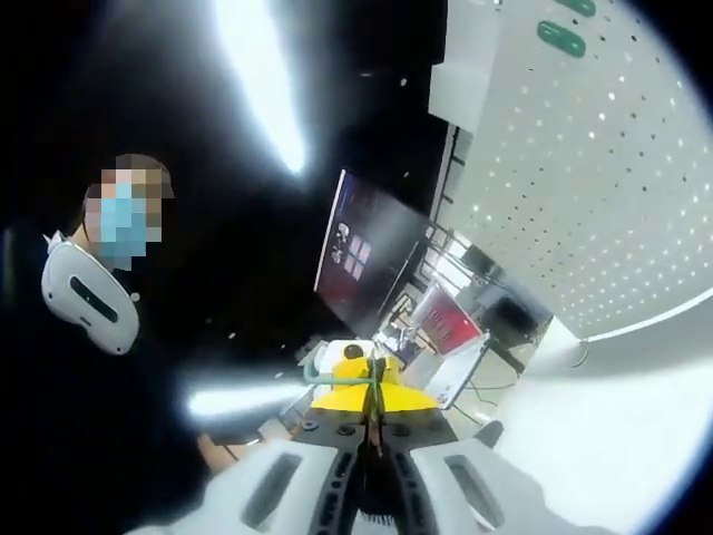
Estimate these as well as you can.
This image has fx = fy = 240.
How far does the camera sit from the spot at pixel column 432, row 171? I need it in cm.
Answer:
The depth is 391.6 cm.
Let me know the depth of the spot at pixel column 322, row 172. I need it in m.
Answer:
Around 2.438 m.
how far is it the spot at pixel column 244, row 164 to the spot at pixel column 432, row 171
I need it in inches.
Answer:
I'd say 128.5 in.
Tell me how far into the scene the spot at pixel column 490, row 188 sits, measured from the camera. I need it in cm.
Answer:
Looks like 28.1 cm.
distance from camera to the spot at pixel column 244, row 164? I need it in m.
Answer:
Depth: 1.739 m.
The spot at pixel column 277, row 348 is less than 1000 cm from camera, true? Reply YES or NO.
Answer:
YES
